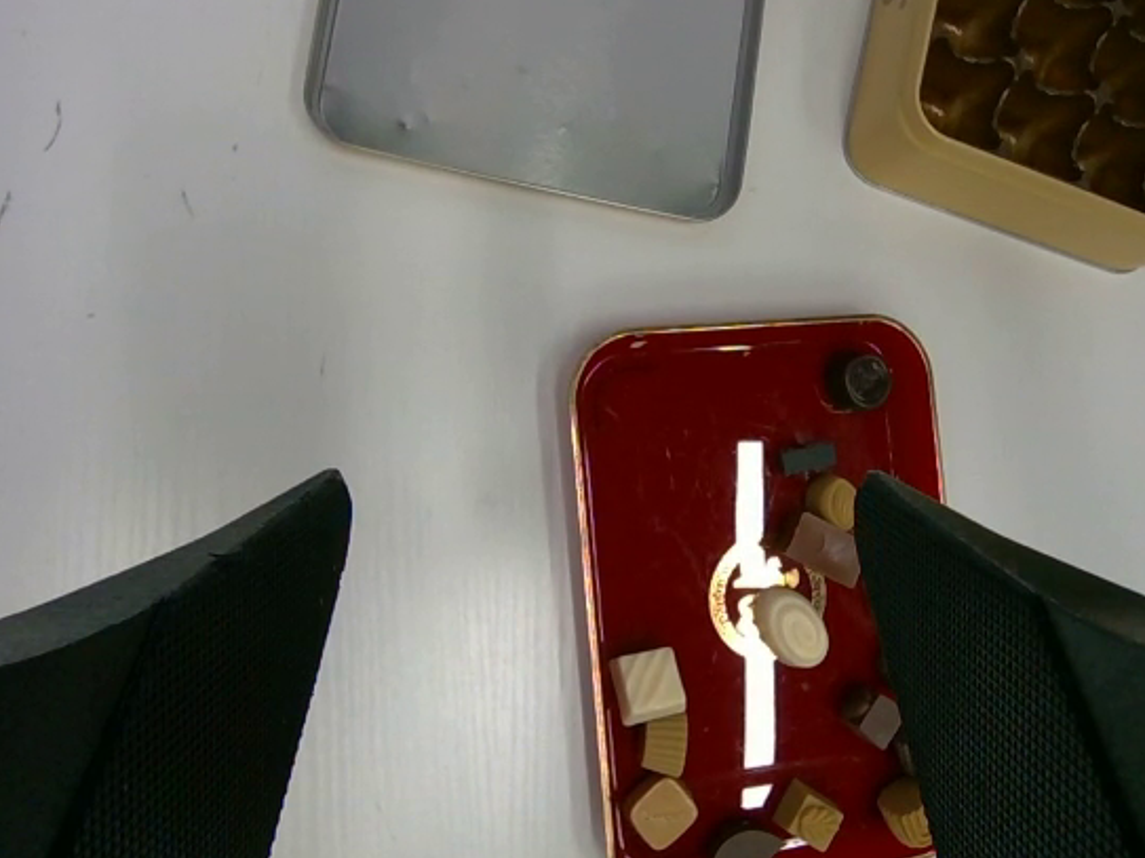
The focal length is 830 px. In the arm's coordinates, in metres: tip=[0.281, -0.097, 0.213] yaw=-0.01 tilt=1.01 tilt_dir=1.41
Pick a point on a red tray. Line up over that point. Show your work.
Red tray: at (667, 403)
Where the gripper would land: (491, 498)
Offset right in the picture ≈ 0.075 m
Offset up in the picture ≈ 0.041 m
Picture right, in the arm's axes = (cos(yaw), sin(yaw)) = (cos(-0.01), sin(-0.01)) = (1.000, -0.010)
Picture up, in the arm's axes = (-sin(yaw), cos(yaw)) = (0.010, 1.000)
Move = offset right * picture right + offset up * picture up = 0.075 * (1.000, -0.010) + 0.041 * (0.010, 1.000) = (0.075, 0.040) m
Target = tip + move = (0.281, -0.097) + (0.075, 0.040) = (0.356, -0.057) m
Length of the move = sqrt(0.075^2 + 0.040^2) = 0.085 m
Already lined up (within 0.02 m)? 0.085 >= 0.02, so no
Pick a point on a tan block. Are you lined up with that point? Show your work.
Tan block: at (808, 814)
Where the gripper would land: (491, 498)
Offset right in the picture ≈ 0.133 m
Offset up in the picture ≈ -0.133 m
Picture right, in the arm's axes = (cos(yaw), sin(yaw)) = (cos(-0.01), sin(-0.01)) = (1.000, -0.010)
Picture up, in the arm's axes = (-sin(yaw), cos(yaw)) = (0.010, 1.000)
Move = offset right * picture right + offset up * picture up = 0.133 * (1.000, -0.010) + (-0.133) * (0.010, 1.000) = (0.132, -0.134) m
Target = tip + move = (0.281, -0.097) + (0.132, -0.134) = (0.413, -0.231) m
Length of the move = sqrt(0.132^2 + (-0.134)^2) = 0.188 m
Lined up (within 0.02 m)? 0.188 >= 0.02, so no
